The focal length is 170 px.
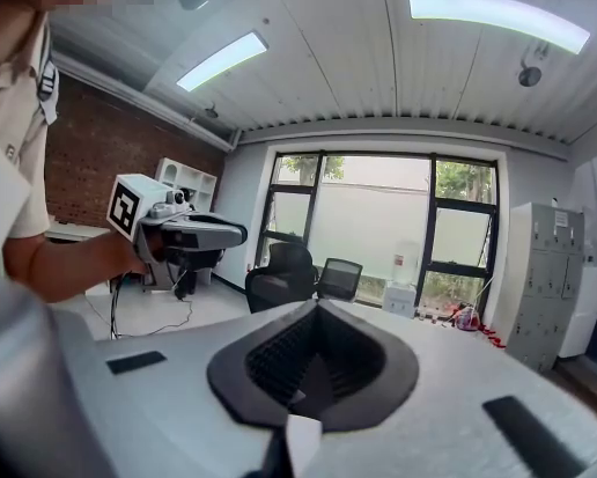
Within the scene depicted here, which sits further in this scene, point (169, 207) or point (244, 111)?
point (244, 111)

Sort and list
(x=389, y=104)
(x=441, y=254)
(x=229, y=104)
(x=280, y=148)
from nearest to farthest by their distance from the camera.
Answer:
(x=389, y=104), (x=441, y=254), (x=229, y=104), (x=280, y=148)

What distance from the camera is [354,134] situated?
2.15 meters

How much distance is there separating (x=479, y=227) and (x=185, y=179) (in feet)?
15.09

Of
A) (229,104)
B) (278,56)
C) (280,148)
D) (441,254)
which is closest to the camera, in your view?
(278,56)

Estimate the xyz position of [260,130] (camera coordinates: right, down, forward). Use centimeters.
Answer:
(-76.0, -204.5, 292.5)

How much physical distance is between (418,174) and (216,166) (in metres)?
3.78

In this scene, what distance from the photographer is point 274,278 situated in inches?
40.09

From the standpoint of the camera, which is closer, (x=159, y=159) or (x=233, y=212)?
(x=159, y=159)

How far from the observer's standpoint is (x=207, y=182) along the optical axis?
3073 millimetres

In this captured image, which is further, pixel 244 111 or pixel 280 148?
pixel 280 148

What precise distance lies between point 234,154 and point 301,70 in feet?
8.14

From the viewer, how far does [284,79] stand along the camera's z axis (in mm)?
1560

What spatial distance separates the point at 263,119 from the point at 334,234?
7.601 feet

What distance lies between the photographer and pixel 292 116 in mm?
2359

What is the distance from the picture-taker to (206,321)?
199.9 cm

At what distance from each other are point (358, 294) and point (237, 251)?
215.0cm

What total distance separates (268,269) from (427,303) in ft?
7.31

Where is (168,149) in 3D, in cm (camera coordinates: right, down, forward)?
(-227.9, -143.8, 241.9)

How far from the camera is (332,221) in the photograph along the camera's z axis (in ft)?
8.71

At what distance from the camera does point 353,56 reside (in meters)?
1.05

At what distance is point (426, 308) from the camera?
5.961 feet

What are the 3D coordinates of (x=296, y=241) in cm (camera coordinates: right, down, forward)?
(-3.1, 4.1, 295.1)
